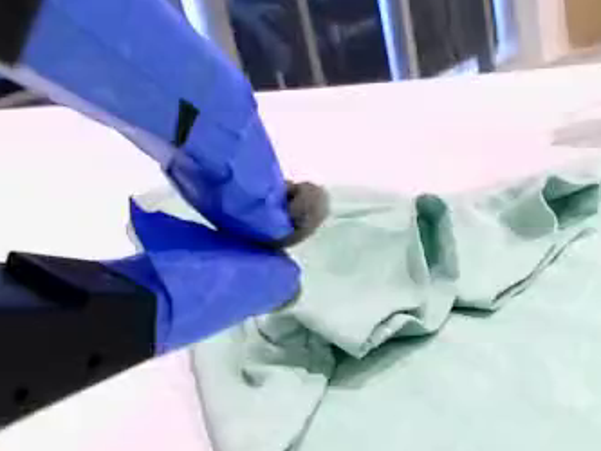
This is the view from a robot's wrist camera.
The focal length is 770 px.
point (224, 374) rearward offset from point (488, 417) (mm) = 36
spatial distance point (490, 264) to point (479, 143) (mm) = 147
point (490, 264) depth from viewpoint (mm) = 205
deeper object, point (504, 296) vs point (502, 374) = point (504, 296)
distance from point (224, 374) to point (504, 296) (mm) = 73
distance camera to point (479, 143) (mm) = 339
